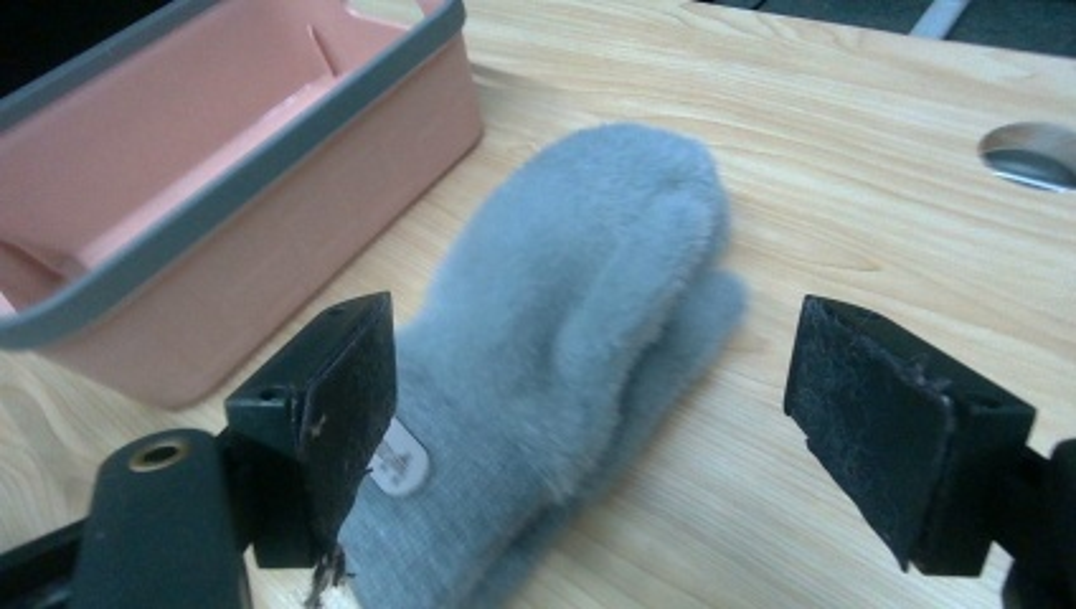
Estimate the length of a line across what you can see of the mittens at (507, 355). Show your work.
Real size ≈ 9.9 cm
Opposite edges: (430, 292), (632, 458)
Size in the image = √((632 - 430)² + (458 - 292)²) = 261 px
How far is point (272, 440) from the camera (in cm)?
6.6
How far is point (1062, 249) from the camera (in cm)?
24.1
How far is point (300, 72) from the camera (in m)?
0.418
